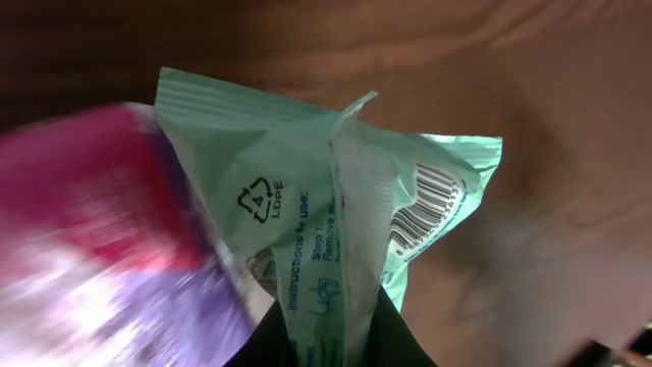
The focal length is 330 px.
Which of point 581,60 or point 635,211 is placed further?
point 635,211

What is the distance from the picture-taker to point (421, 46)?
0.731 feet

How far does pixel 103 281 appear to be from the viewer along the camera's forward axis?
113 millimetres

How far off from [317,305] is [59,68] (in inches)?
6.15

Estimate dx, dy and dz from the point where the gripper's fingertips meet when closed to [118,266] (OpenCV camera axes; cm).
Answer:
(-7.2, -0.5, 1.9)

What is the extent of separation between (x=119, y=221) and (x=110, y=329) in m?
0.040

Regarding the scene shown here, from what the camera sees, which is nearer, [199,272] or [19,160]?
[19,160]

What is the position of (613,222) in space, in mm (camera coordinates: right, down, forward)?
(347, 47, 398)

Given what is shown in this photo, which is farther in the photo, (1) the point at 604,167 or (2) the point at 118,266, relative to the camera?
(1) the point at 604,167

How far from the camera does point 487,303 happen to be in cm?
31.0

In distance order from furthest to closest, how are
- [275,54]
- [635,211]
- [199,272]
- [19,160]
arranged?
[635,211], [275,54], [199,272], [19,160]

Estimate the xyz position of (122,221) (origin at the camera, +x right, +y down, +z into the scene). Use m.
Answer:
(-0.071, 0.013, 0.113)

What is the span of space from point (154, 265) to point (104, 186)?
33mm

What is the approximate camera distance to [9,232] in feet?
0.326

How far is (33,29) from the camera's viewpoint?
13.5 cm

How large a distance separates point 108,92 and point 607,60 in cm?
42.7

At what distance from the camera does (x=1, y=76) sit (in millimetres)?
133

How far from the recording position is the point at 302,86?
0.190 m

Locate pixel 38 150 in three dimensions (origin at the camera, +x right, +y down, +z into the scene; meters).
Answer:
(-0.090, -0.010, 0.102)

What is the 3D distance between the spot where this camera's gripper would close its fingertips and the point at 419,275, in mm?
186

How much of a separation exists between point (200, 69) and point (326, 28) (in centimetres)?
7.6

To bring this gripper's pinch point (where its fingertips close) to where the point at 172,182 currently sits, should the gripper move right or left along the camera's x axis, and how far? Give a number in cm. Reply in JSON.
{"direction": "left", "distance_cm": 5.6}

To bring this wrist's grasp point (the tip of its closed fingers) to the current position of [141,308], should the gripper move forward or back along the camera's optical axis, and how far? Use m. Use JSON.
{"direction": "forward", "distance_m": 0.026}

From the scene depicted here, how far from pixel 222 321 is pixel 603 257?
0.464 metres

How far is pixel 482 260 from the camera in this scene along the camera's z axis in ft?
0.966

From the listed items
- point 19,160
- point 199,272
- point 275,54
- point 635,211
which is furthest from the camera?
point 635,211

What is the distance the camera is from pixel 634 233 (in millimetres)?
428
